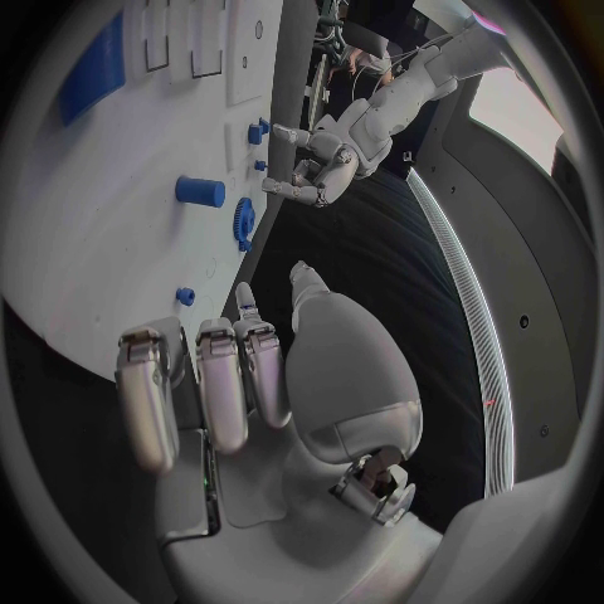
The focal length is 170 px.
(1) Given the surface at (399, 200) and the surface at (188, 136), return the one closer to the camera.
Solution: surface at (188, 136)
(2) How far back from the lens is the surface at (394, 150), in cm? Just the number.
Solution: 213
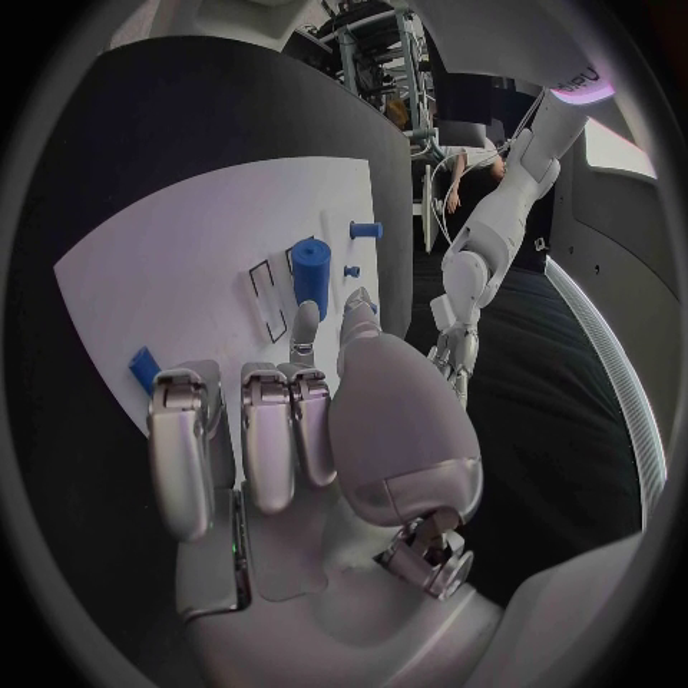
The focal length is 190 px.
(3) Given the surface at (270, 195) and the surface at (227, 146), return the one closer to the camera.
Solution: surface at (227, 146)
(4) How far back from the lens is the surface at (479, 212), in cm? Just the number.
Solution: 26
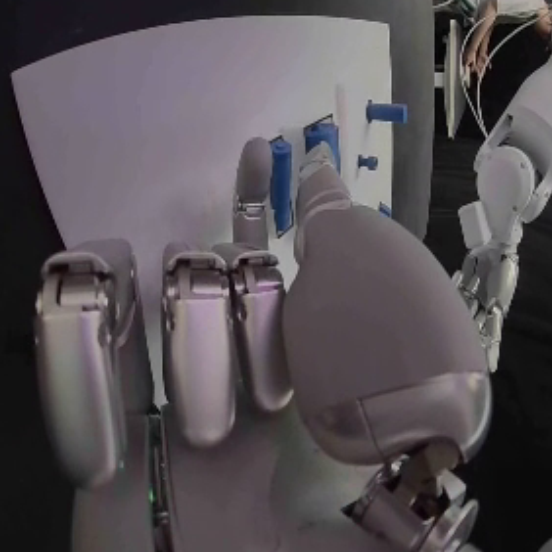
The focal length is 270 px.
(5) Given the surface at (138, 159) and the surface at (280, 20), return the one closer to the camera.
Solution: surface at (138, 159)
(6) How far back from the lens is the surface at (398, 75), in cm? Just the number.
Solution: 32
